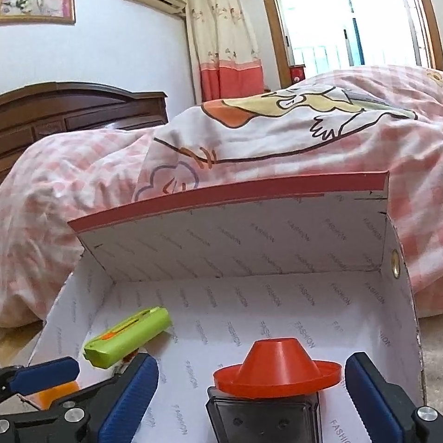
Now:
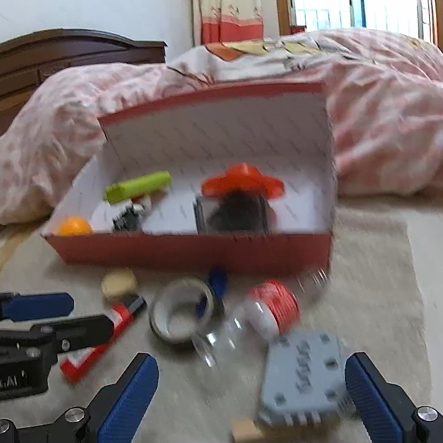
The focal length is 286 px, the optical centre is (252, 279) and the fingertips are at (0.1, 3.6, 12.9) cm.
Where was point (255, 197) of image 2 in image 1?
[299, 408]
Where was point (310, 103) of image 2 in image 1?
[364, 204]
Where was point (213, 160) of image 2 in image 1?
[224, 280]
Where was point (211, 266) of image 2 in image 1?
out of view
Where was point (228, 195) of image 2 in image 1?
[258, 401]
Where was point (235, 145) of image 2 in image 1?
[253, 260]
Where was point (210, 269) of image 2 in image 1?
out of view
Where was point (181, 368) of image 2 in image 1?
out of view
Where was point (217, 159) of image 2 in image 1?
[230, 278]
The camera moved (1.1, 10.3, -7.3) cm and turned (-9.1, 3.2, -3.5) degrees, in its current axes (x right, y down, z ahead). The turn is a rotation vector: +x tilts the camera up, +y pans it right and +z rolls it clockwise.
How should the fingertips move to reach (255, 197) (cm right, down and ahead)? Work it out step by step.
Same point in image 1: (299, 408)
Lens distortion: noticeable, but triangulation still works here
Without the rotation = (299, 408) rotated by (9.1, -3.2, 3.5) degrees = (274, 358)
Parallax in y = 358 - 197 = 161 px
Pixels from centre = 358 - 279 = 79 px
Depth = (focal length * move down - pixels from centre * move ahead) / parallax = (286 * 10.3 - 79 * (-7.3)) / 161 = (2945.8 - (-576.7)) / 161 = 3522.5 / 161 = 21.9 cm
Right of the camera ~ 0.2 cm
Down from the camera ~ -6.5 cm
From the fingertips = (right, down, depth) - fingertips = (0.2, -6.5, 21.9) - (0.1, 3.6, 12.9) = (0.1, -10.1, 9.0) cm
Would the fingertips close on that exact spot? no
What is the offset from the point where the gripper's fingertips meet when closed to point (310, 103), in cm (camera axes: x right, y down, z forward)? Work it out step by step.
Same point in image 1: (364, 204)
Lens distortion: too large to triangulate
Depth ~ 24.0 cm
Right of the camera ~ 5.7 cm
Down from the camera ~ -17.5 cm
From the fingertips = (right, down, depth) - fingertips = (5.7, -17.5, 24.0) - (0.1, 3.6, 12.9) = (5.6, -21.1, 11.1) cm
Would the fingertips close on that exact spot? no
